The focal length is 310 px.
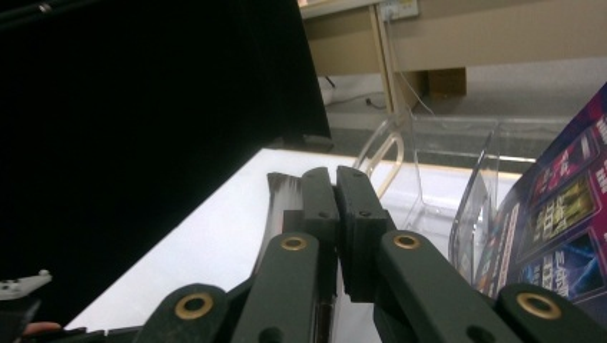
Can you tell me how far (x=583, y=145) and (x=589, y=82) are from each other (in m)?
1.868

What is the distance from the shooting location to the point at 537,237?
0.682 feet

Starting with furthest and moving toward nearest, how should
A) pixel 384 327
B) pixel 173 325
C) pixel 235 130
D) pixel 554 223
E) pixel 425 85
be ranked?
pixel 425 85
pixel 235 130
pixel 554 223
pixel 384 327
pixel 173 325

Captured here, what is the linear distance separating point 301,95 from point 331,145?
41.1cm

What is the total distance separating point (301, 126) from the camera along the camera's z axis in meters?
1.629

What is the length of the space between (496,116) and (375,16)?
0.781m

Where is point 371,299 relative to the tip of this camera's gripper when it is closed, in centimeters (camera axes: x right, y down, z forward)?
(0.9, 2.7, -3.0)

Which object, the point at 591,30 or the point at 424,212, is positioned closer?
the point at 424,212

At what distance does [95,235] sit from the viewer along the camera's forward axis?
1128 millimetres

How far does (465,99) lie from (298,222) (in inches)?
77.18

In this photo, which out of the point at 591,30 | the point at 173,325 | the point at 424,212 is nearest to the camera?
the point at 173,325

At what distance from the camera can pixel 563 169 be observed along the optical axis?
22.0 cm

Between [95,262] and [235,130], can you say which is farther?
[235,130]

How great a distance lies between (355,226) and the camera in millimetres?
77

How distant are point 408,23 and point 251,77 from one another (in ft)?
2.554

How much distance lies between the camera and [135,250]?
1.245 metres

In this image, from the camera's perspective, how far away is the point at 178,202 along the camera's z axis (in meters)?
1.362

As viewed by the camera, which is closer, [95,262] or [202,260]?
[202,260]

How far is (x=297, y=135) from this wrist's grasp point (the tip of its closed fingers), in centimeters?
157.2

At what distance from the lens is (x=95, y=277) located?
1.151m

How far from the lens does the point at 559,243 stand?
0.182m

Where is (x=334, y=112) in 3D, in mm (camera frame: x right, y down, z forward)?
(215, -418, 2164)

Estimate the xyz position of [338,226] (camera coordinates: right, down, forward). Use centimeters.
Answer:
(0.9, 1.4, 8.0)

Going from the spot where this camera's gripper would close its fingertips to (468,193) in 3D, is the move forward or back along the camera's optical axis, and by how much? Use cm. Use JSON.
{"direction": "forward", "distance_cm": 9.9}

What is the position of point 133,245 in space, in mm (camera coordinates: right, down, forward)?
(-678, 292, 1239)

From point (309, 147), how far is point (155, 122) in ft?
2.785

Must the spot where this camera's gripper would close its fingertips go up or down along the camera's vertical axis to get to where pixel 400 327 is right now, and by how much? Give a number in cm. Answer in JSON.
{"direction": "down", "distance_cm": 2.7}
